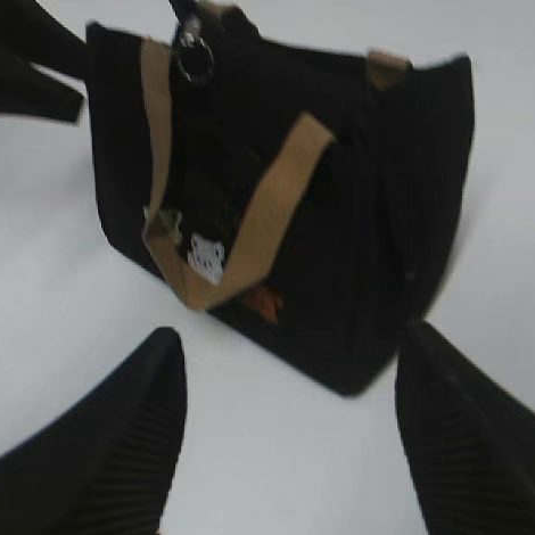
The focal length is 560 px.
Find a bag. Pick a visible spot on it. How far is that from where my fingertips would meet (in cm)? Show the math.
Where the fingertips would meet: at (293, 369), depth ≈ 12.1 cm
Bag: at (281, 181), depth ≈ 31.8 cm
Ahead = object depth - fingertip depth = 31.8 - 12.1 = 19.7 cm
Right of the fingertips ≈ -0.8 cm
Down from the fingertips ≈ -6.6 cm
Total distance = √(ahead² + right² + down²) = √(19.7² + (-0.8)² + (-6.6)²) = 20.8 cm
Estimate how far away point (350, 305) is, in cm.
33.8
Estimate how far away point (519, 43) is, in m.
0.634
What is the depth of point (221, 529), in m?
0.356
